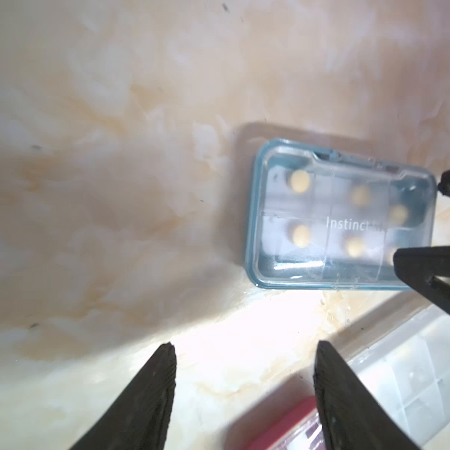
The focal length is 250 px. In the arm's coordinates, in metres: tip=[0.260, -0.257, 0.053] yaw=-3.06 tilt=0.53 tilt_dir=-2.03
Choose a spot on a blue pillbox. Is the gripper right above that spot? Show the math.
Blue pillbox: at (339, 218)
Going straight down, the gripper lands at: (217, 317)
Gap right in the image ≈ 0.069 m
Gap up in the image ≈ 0.050 m
Image right, in the arm's axes = (cos(yaw), sin(yaw)) = (cos(-3.06), sin(-3.06)) = (-0.997, -0.082)
Image up, in the arm's axes = (-sin(yaw), cos(yaw)) = (0.082, -0.997)
Move = gap right × image right + gap up × image up = 0.069 × (-0.997, -0.082) + 0.050 × (0.082, -0.997) = (-0.065, -0.056) m
New position = tip + move = (0.260, -0.257) + (-0.065, -0.056) = (0.195, -0.313) m
Length of the move = √((-0.065)² + (-0.056)²) = 0.086 m
Lined up (within 0.02 m)? 0.086 ≥ 0.02, so no
